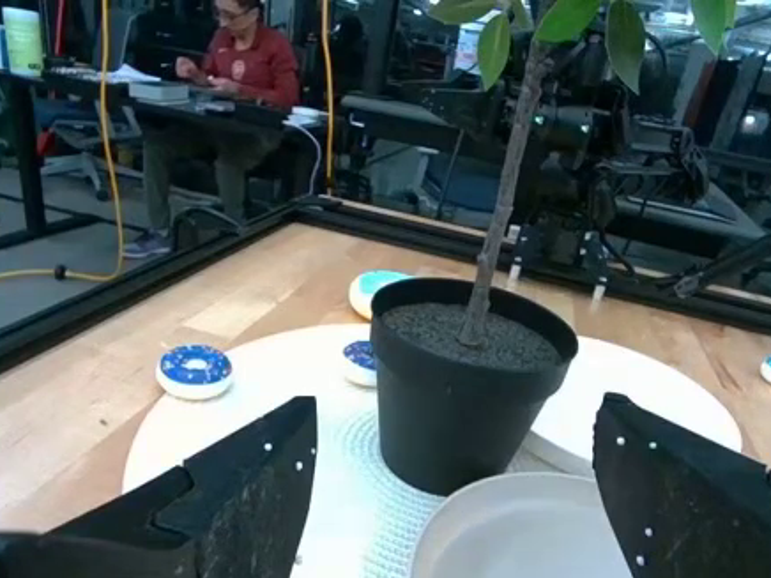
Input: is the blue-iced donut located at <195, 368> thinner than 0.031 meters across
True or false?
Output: false
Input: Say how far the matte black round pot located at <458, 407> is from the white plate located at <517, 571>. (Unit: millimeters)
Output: It comes to 89 millimeters.
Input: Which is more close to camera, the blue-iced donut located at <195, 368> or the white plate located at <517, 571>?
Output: The white plate is nearer the lens.
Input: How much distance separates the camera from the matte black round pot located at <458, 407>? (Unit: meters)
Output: Roughly 0.301 meters from the viewpoint.
